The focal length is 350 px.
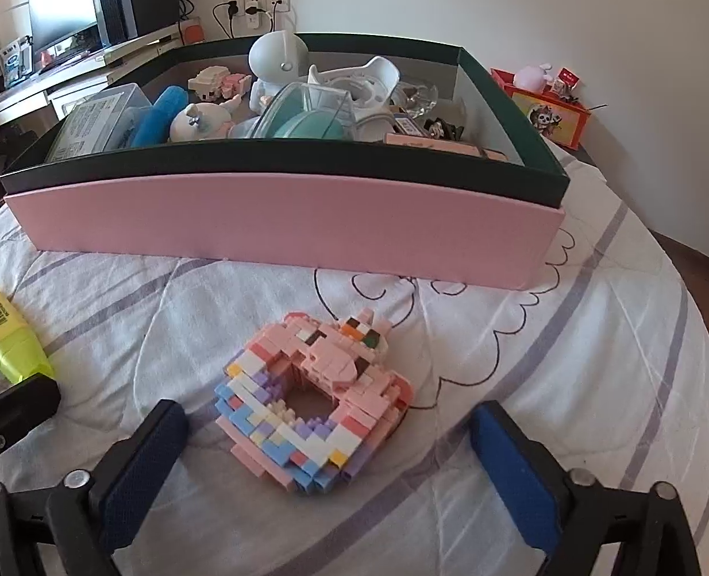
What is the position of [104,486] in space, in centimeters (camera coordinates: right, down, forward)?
(-5.6, 4.5, 5.6)

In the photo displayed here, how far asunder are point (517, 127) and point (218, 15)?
135.5 centimetres

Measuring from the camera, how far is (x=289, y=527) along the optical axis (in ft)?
0.273

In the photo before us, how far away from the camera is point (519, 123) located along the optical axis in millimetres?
146

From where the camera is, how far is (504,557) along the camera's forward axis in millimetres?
76

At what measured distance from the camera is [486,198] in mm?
115

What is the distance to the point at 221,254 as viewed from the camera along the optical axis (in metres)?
0.147

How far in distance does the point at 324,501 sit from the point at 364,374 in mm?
40

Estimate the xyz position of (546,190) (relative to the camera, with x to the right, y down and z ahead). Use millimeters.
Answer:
(69, -35, 110)

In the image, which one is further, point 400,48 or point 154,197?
point 400,48

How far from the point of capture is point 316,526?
0.276 ft

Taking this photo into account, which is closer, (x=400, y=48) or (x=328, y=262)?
(x=328, y=262)

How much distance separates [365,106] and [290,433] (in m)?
0.166

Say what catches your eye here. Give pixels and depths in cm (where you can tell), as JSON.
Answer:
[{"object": "pastel brick model", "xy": [315, 412]}, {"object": "red box", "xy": [553, 113], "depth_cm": 91.5}]

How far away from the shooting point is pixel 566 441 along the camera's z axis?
0.100m

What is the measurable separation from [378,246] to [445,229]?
1.05 inches

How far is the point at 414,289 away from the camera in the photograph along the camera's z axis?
143 millimetres

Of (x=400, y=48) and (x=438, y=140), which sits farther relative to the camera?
(x=400, y=48)
